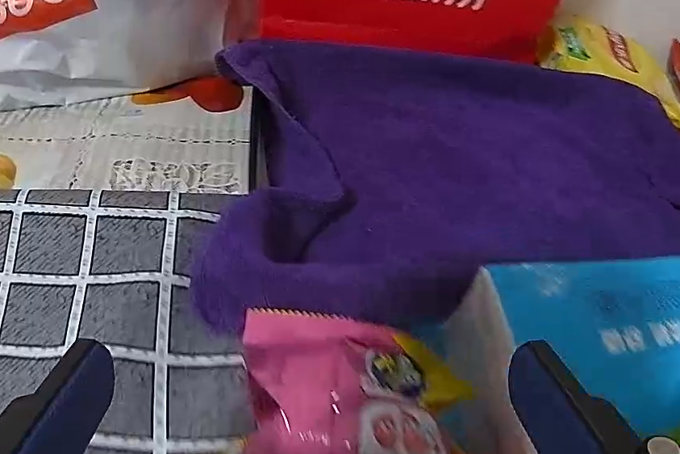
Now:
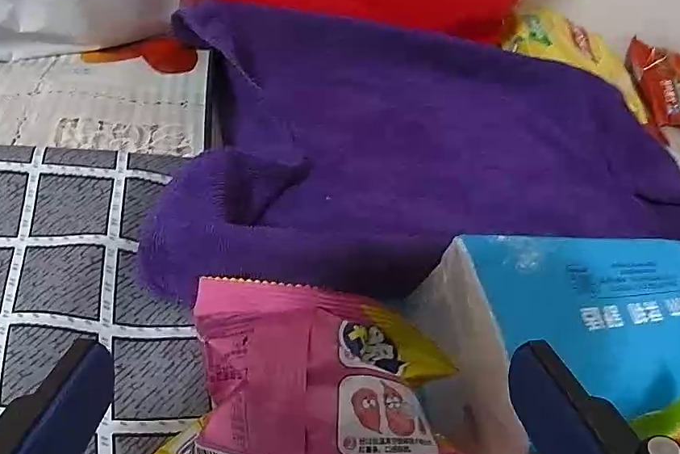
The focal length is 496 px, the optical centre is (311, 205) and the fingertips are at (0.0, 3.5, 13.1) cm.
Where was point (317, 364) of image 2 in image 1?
[342, 391]
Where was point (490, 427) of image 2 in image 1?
[509, 444]
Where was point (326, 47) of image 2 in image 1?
[364, 80]
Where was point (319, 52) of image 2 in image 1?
[360, 83]
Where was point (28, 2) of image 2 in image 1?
[77, 50]
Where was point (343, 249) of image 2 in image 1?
[380, 280]
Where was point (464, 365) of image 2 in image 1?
[489, 387]
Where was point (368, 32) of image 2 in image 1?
[405, 62]
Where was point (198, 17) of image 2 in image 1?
[240, 57]
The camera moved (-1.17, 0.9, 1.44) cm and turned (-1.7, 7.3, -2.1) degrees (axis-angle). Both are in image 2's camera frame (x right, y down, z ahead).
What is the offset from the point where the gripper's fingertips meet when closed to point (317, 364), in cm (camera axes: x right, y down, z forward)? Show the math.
In image 1: (342, 391)
Lens distortion: small
With the camera's turn undone = (342, 391) rotated by (1.7, -7.3, 2.1) degrees = (272, 374)
Disparity in x = 272 − 317 = -45 px
Pixels from centre = 272 − 311 = -39 px
Depth = (focal length × move right − pixels from centre × move ahead) / disparity = (496 × (-1.17) − (-39) × 1.44) / (-45) = (-580.32 − (-56.16)) / (-45) = -524.16 / (-45) = 11.6 cm
Right of the camera ≈ 0.2 cm
Down from the camera ≈ 3.9 cm
Offset = (right, down, depth) − fingertips = (0.2, 3.9, 11.6) − (0.0, 3.5, 13.1) = (0.2, 0.4, -1.5) cm
Between the fingers? yes
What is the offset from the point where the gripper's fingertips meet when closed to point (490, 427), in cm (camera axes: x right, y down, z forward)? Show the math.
In image 1: (509, 444)
Lens distortion: too large to triangulate
Estimated depth ≈ 14.4 cm
Right of the camera ≈ 5.9 cm
Down from the camera ≈ 7.3 cm
Offset = (right, down, depth) − fingertips = (5.9, 7.3, 14.4) − (0.0, 3.5, 13.1) = (5.9, 3.8, 1.3) cm
Between the fingers? no
